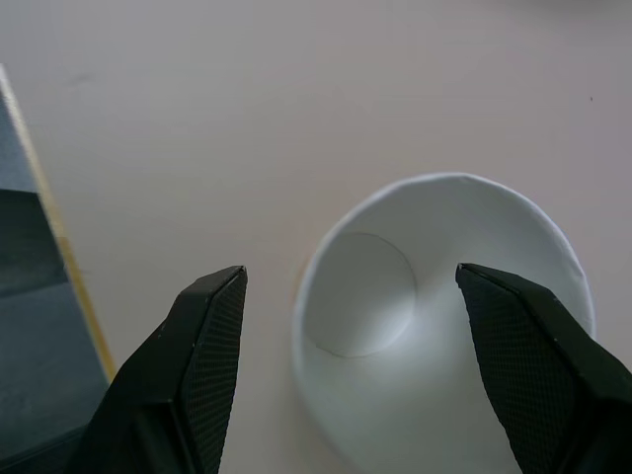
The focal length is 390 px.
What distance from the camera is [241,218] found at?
0.167m

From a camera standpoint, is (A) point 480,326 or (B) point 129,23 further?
(B) point 129,23

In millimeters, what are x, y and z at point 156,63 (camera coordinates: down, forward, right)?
(-73, 162, -65)

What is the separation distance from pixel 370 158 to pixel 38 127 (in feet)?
0.452

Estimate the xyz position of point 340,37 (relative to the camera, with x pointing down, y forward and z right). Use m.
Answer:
(-0.092, 0.178, 0.013)

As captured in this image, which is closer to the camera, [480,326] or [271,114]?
[480,326]

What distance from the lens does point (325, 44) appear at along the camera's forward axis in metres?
0.177

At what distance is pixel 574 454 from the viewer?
0.203 feet

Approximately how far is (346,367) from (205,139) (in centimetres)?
11.2

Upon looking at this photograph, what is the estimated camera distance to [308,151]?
0.571 ft

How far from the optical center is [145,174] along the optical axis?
0.160 metres

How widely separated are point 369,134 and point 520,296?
0.395 ft

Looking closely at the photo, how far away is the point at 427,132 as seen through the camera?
185mm

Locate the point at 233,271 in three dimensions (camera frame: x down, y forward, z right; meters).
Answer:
(0.008, 0.096, -0.019)

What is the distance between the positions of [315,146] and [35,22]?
12.0cm

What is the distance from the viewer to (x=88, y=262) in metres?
0.155

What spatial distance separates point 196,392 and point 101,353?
11.4cm

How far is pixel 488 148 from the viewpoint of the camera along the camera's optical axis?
19.1cm

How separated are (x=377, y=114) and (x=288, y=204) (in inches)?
2.37

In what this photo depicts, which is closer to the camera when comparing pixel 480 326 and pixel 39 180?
pixel 480 326

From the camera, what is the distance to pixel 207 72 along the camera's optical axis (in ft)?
0.544
